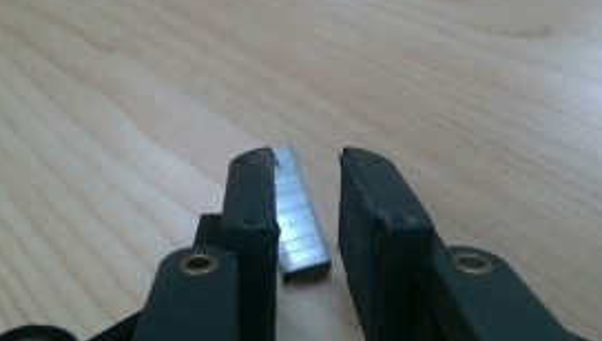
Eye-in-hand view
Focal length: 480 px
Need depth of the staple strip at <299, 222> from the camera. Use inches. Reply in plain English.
From where the picture was taken, the staple strip at <299, 222> is about 4.1 in away.

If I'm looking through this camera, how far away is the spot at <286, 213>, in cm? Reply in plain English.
The camera sees the spot at <286, 213> at a depth of 10.7 cm.

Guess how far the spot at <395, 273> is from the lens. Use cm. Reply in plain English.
The spot at <395, 273> is at a depth of 7.5 cm.

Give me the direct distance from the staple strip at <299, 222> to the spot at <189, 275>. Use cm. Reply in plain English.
The straight-line distance between the staple strip at <299, 222> and the spot at <189, 275> is 4.1 cm.

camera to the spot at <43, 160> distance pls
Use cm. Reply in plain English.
From the lens, the spot at <43, 160> is about 14.4 cm away.

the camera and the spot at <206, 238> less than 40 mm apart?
no

